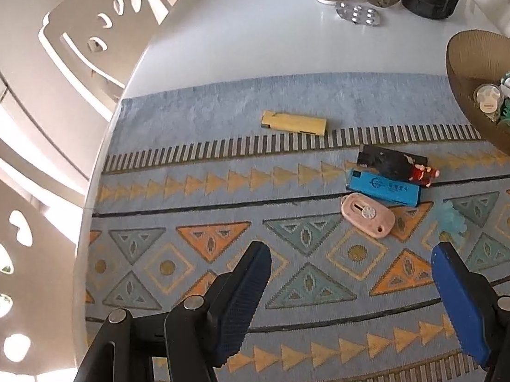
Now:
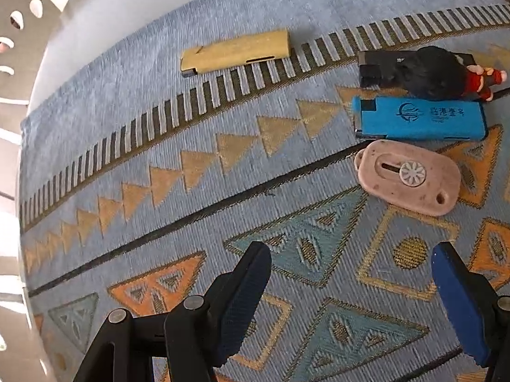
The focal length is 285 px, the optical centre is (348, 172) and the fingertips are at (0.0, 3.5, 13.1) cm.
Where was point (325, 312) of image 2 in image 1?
[305, 269]
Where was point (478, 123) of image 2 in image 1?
[414, 197]
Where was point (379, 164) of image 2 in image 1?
[353, 204]
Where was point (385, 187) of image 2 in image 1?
[353, 216]
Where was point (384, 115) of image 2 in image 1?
[363, 181]
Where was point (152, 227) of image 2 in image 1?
[222, 202]
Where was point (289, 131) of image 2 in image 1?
[313, 177]
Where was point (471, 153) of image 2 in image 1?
[407, 212]
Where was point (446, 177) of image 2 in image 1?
[386, 219]
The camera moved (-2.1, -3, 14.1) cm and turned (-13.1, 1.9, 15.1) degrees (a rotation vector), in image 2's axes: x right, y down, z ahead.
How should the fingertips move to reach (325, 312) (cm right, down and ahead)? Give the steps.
In image 1: (305, 269)
Lens distortion: significant, but it mostly cancels in the depth
Without the rotation = (305, 269) rotated by (13.1, -1.9, -15.1) degrees = (315, 210)
Parallax in y = 210 - 312 = -102 px
Pixels from centre = 210 - 172 = 38 px
Depth = (focal length · move down - pixels from centre · move ahead) / parallax = (285 · (-3) - 38 · 14.1) / (-102) = (-855 - 535.8) / (-102) = -1390.8 / (-102) = 13.6 cm
Right of the camera ≈ -1.2 cm
Down from the camera ≈ 7.3 cm
Offset = (right, down, depth) - fingertips = (-1.2, 7.3, 13.6) - (0.0, 3.5, 13.1) = (-1.2, 3.8, 0.5) cm
Between the fingers? no
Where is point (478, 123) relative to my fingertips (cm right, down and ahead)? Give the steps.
In image 1: (414, 197)
Lens distortion: too large to triangulate
Depth by eye ≈ 15.5 cm
Right of the camera ≈ 7.7 cm
Down from the camera ≈ -2.9 cm
Offset = (right, down, depth) - fingertips = (7.7, -2.9, 15.5) - (0.0, 3.5, 13.1) = (7.7, -6.4, 2.4) cm
Between the fingers? no
